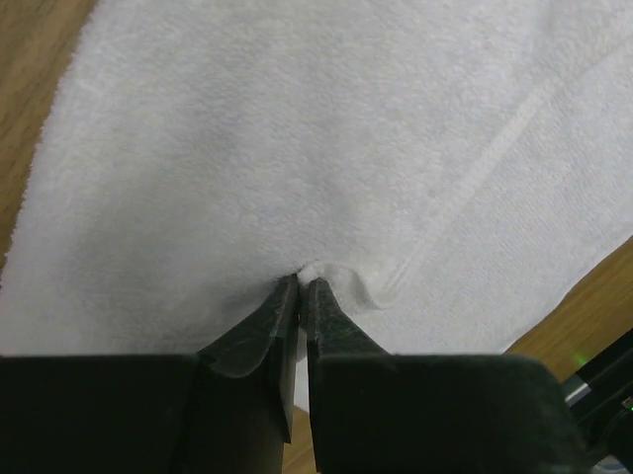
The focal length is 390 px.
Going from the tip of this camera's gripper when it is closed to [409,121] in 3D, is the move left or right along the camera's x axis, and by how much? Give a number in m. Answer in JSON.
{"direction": "right", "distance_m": 0.037}

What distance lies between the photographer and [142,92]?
0.360 ft

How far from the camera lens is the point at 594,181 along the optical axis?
16.5 centimetres

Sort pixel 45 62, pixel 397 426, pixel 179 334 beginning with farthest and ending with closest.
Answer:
pixel 179 334, pixel 45 62, pixel 397 426

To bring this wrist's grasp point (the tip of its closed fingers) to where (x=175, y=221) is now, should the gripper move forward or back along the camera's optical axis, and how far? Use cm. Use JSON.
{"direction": "back", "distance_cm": 2.0}

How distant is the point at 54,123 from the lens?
4.23 inches

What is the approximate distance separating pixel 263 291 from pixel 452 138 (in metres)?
0.09

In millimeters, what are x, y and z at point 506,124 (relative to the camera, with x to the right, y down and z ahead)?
(68, -43, 140)

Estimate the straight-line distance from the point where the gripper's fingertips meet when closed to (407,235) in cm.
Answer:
4.5

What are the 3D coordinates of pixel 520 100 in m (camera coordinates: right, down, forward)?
(0.072, -0.051, 0.137)

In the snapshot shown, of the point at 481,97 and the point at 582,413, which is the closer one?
the point at 481,97

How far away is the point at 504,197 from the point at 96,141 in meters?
0.15

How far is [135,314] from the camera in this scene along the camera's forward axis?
144 mm

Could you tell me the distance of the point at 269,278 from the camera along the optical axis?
0.15 meters

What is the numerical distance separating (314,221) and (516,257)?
0.10 m

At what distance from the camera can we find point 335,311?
10.6cm

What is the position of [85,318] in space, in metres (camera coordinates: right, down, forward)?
(-0.085, 0.028, 0.140)

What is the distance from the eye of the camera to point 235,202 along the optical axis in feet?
0.43

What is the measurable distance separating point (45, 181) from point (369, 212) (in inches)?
4.11

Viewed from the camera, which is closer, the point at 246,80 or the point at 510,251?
the point at 246,80

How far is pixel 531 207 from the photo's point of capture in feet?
0.54

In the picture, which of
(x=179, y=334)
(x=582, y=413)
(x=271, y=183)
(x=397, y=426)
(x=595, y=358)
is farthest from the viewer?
(x=582, y=413)

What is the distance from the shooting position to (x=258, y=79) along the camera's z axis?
114 millimetres

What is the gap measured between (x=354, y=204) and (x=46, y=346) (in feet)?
0.40

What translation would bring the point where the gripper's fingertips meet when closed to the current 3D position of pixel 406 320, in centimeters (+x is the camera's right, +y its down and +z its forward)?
(4.6, 2.0, 2.8)

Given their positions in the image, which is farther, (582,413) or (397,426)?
(582,413)

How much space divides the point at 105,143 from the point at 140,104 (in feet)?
0.05
